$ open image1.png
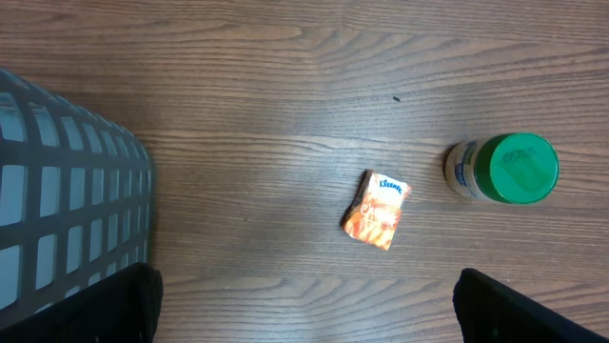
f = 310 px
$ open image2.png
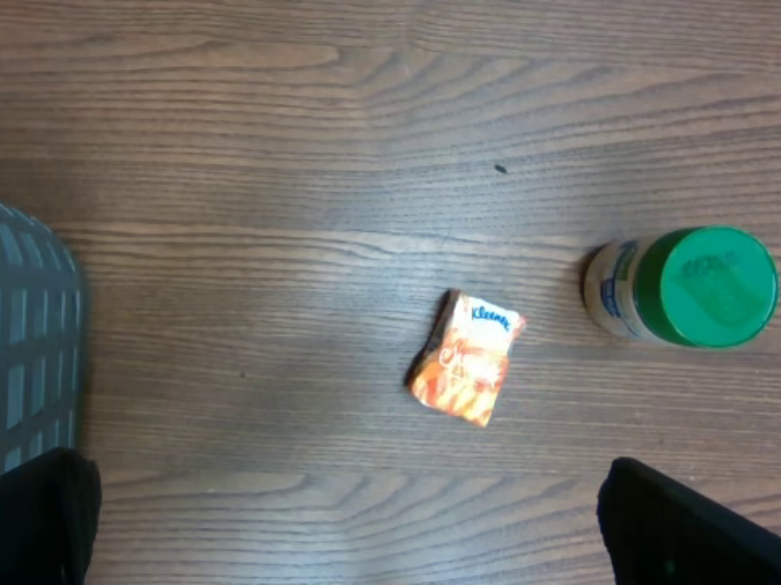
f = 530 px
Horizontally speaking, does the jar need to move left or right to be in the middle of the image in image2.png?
left
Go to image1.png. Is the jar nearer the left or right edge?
right
